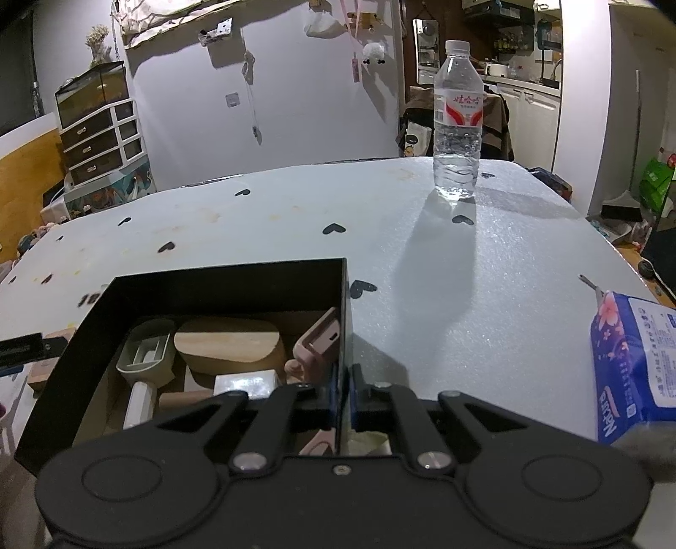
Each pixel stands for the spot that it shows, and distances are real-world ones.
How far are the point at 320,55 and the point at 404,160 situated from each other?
79.0 cm

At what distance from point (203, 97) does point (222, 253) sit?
1091mm

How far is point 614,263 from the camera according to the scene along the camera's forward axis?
0.273 meters

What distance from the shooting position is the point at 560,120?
1.301m

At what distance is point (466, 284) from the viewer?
27.1cm

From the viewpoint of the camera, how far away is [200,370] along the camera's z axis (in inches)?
8.27

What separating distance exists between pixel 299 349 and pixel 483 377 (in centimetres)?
12.5

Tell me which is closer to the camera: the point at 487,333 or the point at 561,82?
the point at 487,333

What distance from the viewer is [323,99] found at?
41.64 inches

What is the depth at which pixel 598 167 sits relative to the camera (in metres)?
1.100

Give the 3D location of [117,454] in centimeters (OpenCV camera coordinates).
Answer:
(-4.7, 3.4, 4.6)

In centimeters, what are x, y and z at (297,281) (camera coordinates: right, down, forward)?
(-3.1, -0.8, 20.6)

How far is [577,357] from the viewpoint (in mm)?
192

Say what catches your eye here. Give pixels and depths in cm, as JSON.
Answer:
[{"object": "black box", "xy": [228, 281], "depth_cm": 21.0}]

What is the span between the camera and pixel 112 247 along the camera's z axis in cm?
41.0

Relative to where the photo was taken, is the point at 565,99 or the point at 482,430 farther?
the point at 565,99

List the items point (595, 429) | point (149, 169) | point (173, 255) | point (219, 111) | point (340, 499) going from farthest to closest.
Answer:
point (149, 169) > point (219, 111) > point (173, 255) > point (595, 429) > point (340, 499)

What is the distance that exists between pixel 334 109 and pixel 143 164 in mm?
871
